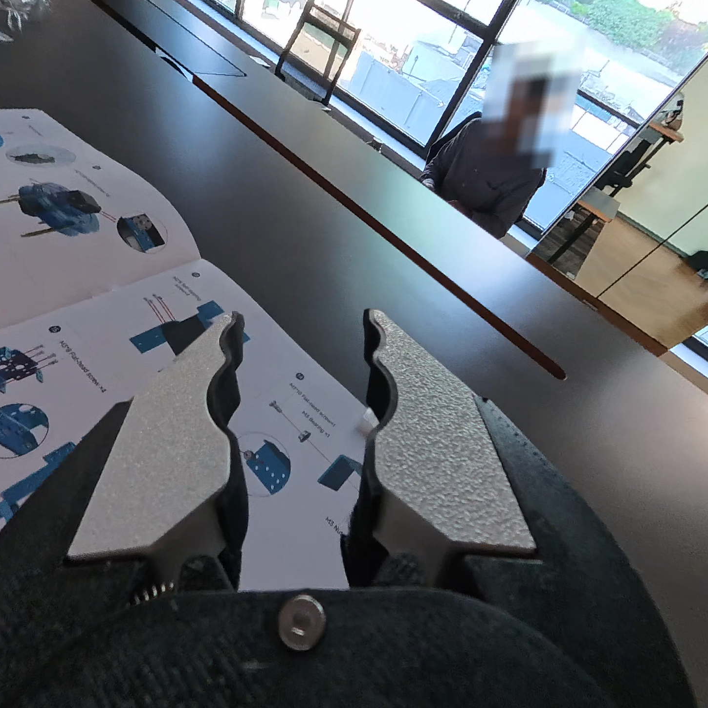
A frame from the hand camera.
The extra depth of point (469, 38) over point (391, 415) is 2849 millimetres.
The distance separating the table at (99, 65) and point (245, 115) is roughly 155 millimetres.
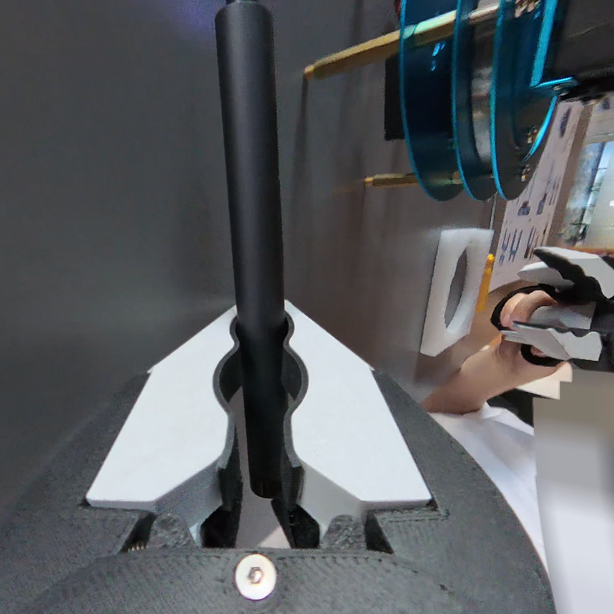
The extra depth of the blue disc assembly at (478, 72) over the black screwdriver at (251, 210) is 23 millimetres.
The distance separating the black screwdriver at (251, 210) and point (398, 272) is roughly 190 millimetres.
